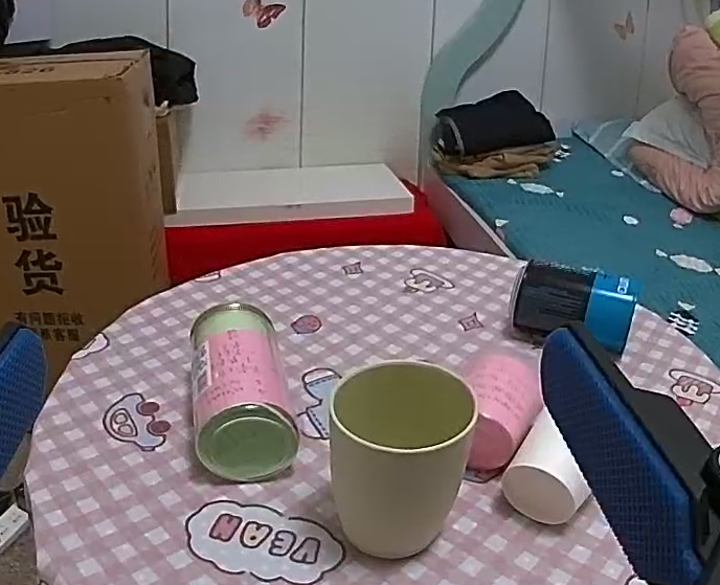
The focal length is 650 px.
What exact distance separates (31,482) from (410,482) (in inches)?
10.13

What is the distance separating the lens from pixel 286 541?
0.376 m

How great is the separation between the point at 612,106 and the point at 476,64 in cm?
56.7

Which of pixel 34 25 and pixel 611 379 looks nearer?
pixel 611 379

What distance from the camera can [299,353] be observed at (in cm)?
56.0

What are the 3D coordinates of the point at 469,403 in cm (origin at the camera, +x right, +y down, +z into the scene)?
(6.0, 6.2, 34.8)

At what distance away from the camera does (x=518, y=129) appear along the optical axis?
5.703 ft

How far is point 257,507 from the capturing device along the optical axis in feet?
1.318

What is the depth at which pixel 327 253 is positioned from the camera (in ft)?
2.376

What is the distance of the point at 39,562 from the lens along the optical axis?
0.338 metres

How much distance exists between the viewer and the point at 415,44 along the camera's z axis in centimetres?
183.3

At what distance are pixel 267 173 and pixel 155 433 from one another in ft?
4.947

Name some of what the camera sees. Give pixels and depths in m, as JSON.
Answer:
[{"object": "upright green cup", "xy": [401, 454], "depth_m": 0.309}, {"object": "pink canister", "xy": [242, 388], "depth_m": 0.406}]

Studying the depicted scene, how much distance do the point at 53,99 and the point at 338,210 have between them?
2.744ft

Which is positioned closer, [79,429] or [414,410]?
[414,410]

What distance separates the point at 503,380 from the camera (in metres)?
0.434

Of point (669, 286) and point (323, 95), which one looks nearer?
point (669, 286)

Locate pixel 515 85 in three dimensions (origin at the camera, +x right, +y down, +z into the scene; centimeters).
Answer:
(51.0, -64.5, 195.2)
